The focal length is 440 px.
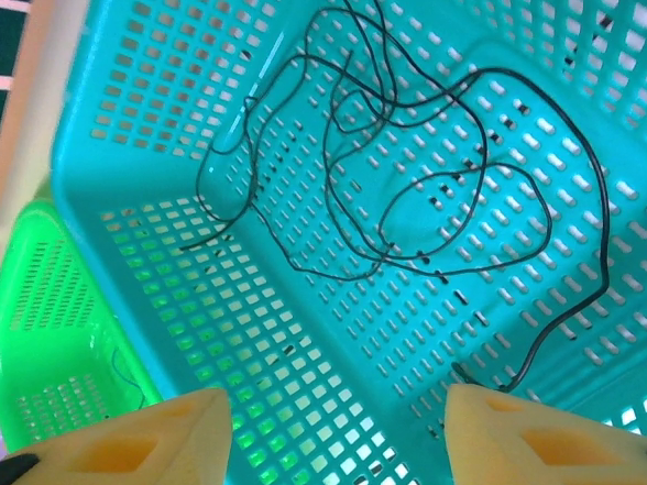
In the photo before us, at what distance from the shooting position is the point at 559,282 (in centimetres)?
20.5

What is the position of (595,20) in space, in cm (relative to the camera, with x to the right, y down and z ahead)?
(8.8, -7.2, 13.9)

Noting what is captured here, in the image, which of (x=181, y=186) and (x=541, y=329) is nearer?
(x=541, y=329)

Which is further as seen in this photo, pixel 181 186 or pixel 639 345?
pixel 181 186

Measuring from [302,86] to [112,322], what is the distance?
193mm

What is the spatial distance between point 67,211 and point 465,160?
245 mm

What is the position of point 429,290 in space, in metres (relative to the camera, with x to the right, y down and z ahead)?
(0.060, 0.027, 0.246)

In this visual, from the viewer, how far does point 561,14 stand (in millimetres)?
152

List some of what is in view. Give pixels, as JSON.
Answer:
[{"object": "black cable", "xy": [355, 106]}]

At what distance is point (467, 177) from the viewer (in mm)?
227

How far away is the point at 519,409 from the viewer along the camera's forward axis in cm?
7.6

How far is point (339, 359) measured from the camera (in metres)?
0.281

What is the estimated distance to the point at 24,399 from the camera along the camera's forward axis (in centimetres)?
43.4

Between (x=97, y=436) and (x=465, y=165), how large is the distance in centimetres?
20.5

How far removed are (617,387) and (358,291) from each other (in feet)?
0.467

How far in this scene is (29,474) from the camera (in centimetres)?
6.0

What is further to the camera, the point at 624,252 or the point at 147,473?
the point at 624,252

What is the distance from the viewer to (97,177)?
291 mm
